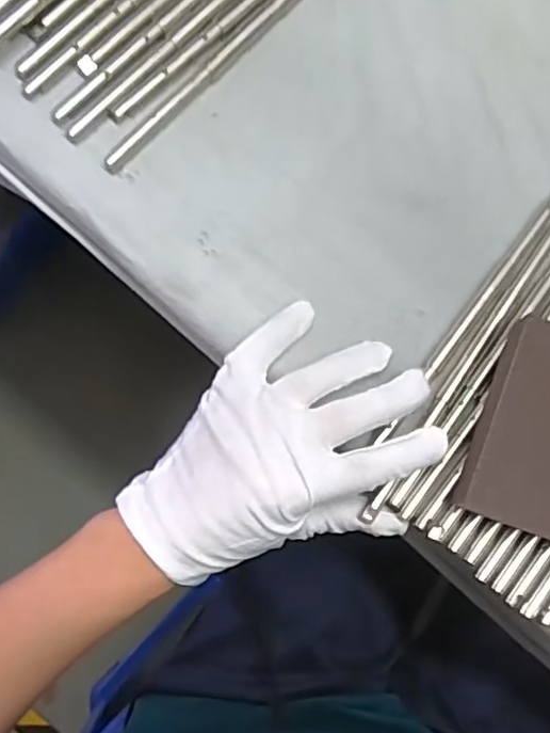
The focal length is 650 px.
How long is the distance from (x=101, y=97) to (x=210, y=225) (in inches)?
3.30

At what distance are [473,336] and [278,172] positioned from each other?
135mm

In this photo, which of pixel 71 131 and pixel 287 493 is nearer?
pixel 287 493

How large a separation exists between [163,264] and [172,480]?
0.111m

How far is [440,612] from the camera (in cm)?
51.5

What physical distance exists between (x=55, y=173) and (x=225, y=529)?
0.660 feet

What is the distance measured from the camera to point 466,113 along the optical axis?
375 millimetres

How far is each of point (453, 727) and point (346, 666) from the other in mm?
89

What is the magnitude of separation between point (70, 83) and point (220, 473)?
8.49 inches

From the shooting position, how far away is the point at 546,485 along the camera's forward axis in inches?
11.73

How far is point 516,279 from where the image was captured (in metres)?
0.343

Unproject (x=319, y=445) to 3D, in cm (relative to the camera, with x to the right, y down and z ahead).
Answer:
(2.1, 3.8, 29.7)

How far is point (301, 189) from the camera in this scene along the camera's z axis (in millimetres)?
363

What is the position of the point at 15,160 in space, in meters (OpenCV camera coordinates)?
(-0.130, -0.101, 0.364)

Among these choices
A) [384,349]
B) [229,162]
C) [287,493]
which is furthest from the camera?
[229,162]

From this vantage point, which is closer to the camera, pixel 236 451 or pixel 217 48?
pixel 236 451

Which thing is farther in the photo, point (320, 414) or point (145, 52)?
point (145, 52)

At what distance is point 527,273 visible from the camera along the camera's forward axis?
345 mm

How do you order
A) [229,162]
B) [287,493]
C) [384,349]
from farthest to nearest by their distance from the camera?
[229,162] > [384,349] > [287,493]

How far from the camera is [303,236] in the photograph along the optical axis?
1.168 feet

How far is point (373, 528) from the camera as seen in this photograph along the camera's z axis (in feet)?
1.033

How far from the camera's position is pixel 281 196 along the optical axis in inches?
14.26

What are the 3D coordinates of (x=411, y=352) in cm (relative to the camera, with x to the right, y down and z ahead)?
(7.2, -0.6, 33.6)
